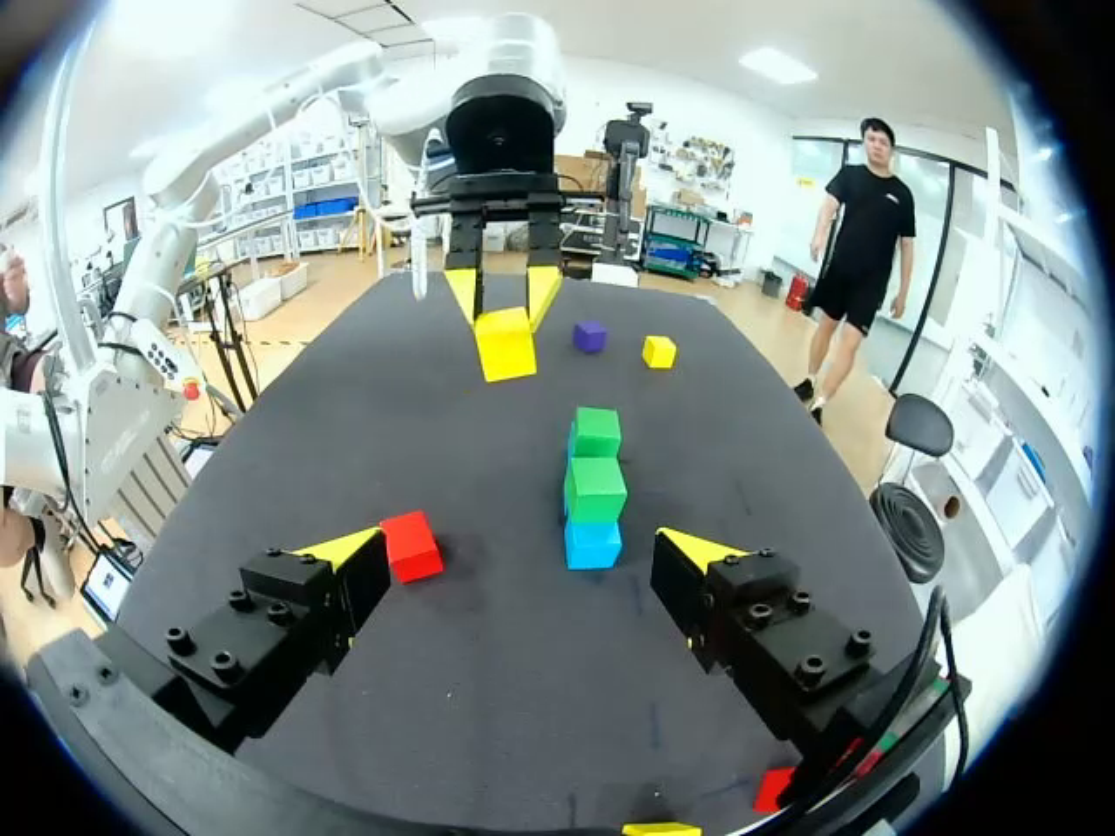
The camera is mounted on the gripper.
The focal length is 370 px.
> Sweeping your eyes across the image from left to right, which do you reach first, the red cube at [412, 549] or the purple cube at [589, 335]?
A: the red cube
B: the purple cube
A
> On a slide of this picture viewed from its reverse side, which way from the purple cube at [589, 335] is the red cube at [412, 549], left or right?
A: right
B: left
A
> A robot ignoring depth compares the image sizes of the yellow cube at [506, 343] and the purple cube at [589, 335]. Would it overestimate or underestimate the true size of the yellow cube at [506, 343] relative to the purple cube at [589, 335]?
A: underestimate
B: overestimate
B
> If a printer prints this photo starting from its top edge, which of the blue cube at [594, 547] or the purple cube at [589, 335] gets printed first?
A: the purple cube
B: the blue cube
A
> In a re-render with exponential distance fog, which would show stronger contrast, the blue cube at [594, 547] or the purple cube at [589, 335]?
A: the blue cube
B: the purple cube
A
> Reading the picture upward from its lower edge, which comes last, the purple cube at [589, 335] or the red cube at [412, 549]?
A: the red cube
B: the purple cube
B
